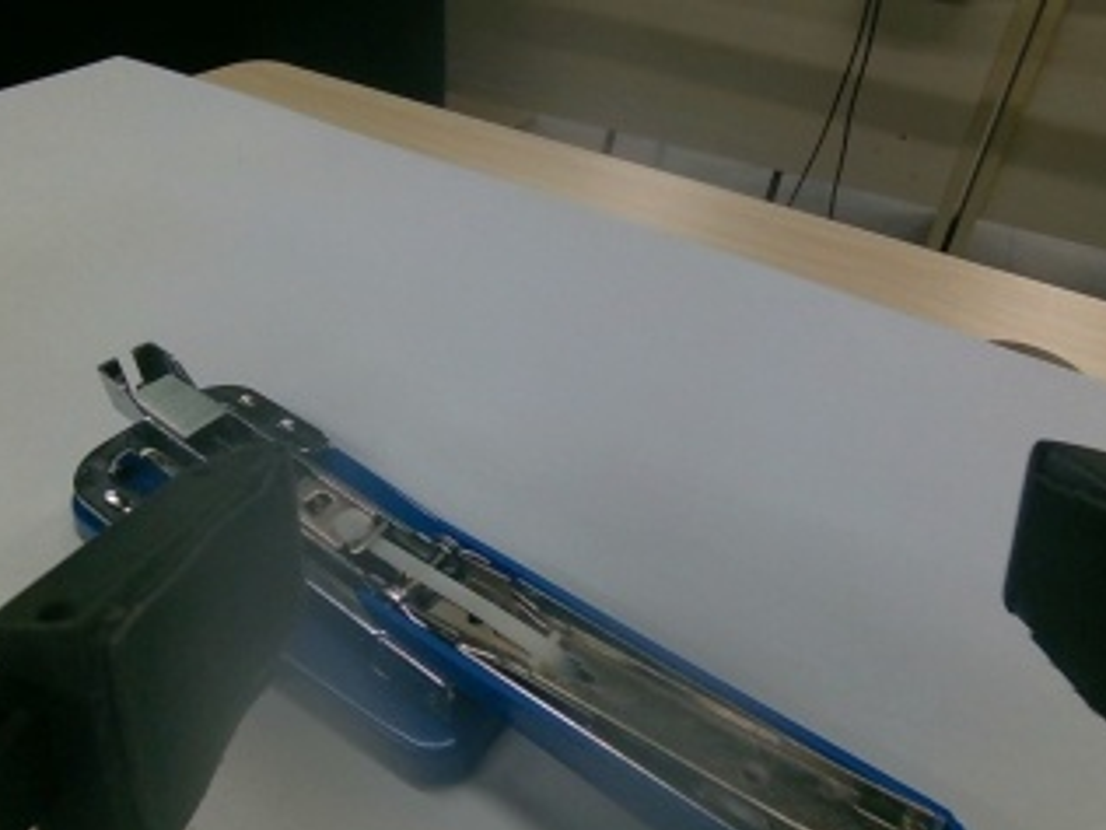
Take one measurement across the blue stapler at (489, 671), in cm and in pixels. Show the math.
Actual size ≈ 4.7 cm
Edges: (425, 778), (545, 580)
Size in pixels = √((545 − 425)² + (778 − 580)²) = 232 px
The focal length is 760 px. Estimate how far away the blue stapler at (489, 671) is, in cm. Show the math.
Distance from the camera = focal length × actual size / size in pixels = 760 × 4.7 / 232 = 15.4 cm
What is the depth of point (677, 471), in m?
0.224
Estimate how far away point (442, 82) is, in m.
1.235
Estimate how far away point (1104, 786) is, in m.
0.160
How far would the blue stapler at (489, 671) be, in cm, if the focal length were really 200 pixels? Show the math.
Distance from the camera = focal length × actual size / size in pixels = 200 × 4.7 / 232 = 4.1 cm
